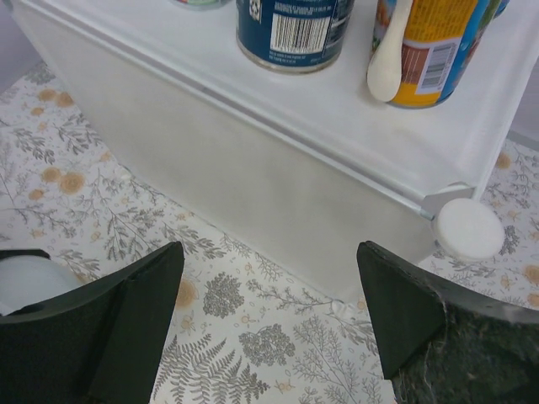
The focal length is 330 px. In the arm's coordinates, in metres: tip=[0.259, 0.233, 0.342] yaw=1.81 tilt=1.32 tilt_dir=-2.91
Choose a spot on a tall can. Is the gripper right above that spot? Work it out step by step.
Tall can: pixel (444, 31)
Going straight down, the gripper lands at: (269, 325)
Gap right in the picture ≈ 0.096 m
Gap up in the picture ≈ 0.121 m
Picture right, in the arm's axes = (cos(yaw), sin(yaw)) = (cos(1.81), sin(1.81)) = (-0.237, 0.972)
Picture up, in the arm's axes = (-sin(yaw), cos(yaw)) = (-0.972, -0.237)
Move = gap right * picture right + gap up * picture up = 0.096 * (-0.237, 0.972) + 0.121 * (-0.972, -0.237) = (-0.140, 0.065) m
Target = tip + move = (0.259, 0.233) + (-0.140, 0.065) = (0.119, 0.298) m
Distance to move = sqrt((-0.140)^2 + 0.065^2) = 0.154 m
Lined up (within 0.02 m)? 0.154 >= 0.02, so no
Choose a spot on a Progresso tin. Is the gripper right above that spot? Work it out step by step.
Progresso tin: pixel (287, 35)
Going straight down, the gripper lands at: (269, 325)
Gap right in the picture ≈ 0.010 m
Gap up in the picture ≈ 0.147 m
Picture right, in the arm's axes = (cos(yaw), sin(yaw)) = (cos(1.81), sin(1.81)) = (-0.237, 0.972)
Picture up, in the arm's axes = (-sin(yaw), cos(yaw)) = (-0.972, -0.237)
Move = gap right * picture right + gap up * picture up = 0.010 * (-0.237, 0.972) + 0.147 * (-0.972, -0.237) = (-0.145, -0.025) m
Target = tip + move = (0.259, 0.233) + (-0.145, -0.025) = (0.114, 0.208) m
Distance to move = sqrt((-0.145)^2 + (-0.025)^2) = 0.147 m
Lined up (within 0.02 m)? 0.147 >= 0.02, so no
